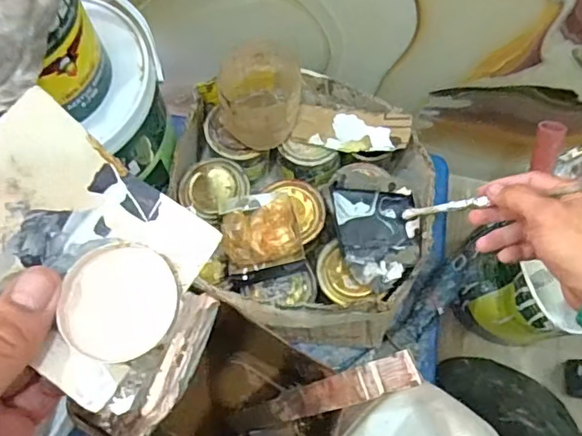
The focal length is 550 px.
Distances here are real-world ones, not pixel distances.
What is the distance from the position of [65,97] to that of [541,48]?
1.422 feet

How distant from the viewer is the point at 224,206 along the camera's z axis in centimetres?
51.8

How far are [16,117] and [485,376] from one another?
21.87 inches

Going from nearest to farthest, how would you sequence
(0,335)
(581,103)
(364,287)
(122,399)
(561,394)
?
1. (0,335)
2. (122,399)
3. (364,287)
4. (581,103)
5. (561,394)

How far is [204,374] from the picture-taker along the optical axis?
0.560 metres

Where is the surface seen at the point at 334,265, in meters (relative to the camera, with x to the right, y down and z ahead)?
(0.042, 0.045, 0.525)

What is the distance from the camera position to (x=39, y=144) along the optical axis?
193mm

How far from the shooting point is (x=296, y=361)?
0.573 meters

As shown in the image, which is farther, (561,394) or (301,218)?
(561,394)

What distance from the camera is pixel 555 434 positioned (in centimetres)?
52.9

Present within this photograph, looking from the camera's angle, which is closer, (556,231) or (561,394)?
(556,231)

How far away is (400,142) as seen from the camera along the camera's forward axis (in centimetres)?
52.9

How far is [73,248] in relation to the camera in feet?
0.667

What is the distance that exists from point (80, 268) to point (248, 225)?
0.290 m

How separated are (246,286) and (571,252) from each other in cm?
27.2

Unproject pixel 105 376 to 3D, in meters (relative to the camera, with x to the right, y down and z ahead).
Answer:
(-0.064, 0.055, 0.192)

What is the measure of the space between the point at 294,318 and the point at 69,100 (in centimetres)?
25.2

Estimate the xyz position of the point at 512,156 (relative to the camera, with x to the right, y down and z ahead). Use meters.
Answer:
(0.297, -0.083, 0.741)

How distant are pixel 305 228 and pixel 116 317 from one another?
1.156ft

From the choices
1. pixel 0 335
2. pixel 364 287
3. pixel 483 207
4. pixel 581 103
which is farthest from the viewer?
pixel 581 103

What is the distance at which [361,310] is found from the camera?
1.591 ft

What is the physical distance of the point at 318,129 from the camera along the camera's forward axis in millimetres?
564

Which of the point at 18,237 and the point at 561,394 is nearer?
the point at 18,237
